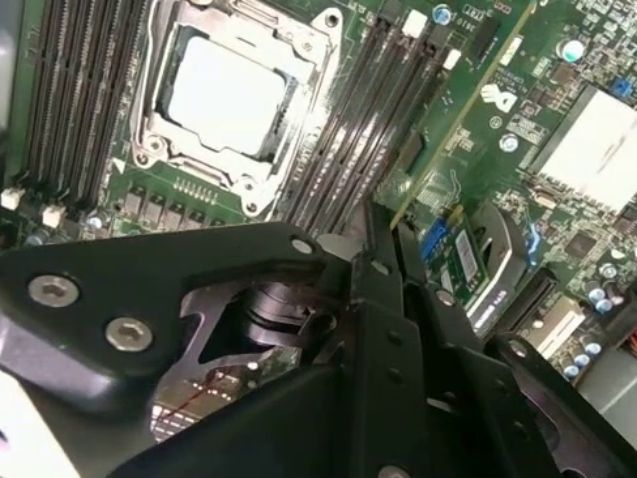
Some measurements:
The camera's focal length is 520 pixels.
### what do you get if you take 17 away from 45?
45 minus 17 is 28.

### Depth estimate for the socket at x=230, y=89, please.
The socket at x=230, y=89 sits about 22.5cm away.

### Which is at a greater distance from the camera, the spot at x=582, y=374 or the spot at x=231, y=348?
That's the spot at x=582, y=374.

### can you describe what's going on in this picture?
a black robotic gripper is held over a green circuit board, seen from above. the board is packed with slots, chips and small components, and bright light is glaring off some of the shiny parts.

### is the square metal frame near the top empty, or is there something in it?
it's filled, with a shiny square chip sitting inside it.

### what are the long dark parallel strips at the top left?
memory slots

